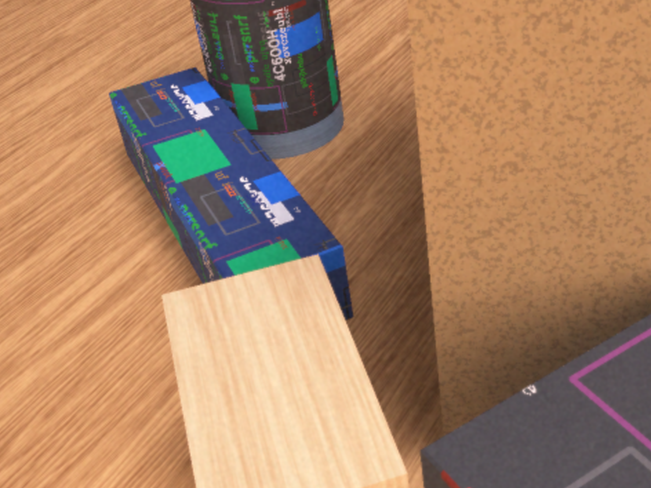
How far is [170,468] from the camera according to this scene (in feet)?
1.166

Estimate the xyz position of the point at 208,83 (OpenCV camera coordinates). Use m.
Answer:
(-0.060, -0.083, 0.505)

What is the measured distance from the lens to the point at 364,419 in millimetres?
257

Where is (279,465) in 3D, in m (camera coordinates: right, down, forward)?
(-0.012, 0.057, 0.249)

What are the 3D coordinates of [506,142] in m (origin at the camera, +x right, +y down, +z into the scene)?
(0.048, -0.027, 0.252)

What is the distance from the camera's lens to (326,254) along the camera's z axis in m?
0.380

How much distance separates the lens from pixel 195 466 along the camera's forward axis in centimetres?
25.3

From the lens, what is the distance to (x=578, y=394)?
0.233 m

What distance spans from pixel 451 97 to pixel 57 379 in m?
0.229

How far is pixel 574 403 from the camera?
0.231 metres

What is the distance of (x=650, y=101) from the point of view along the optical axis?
240mm

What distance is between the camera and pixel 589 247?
0.270 m

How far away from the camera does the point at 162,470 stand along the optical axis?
0.355 metres
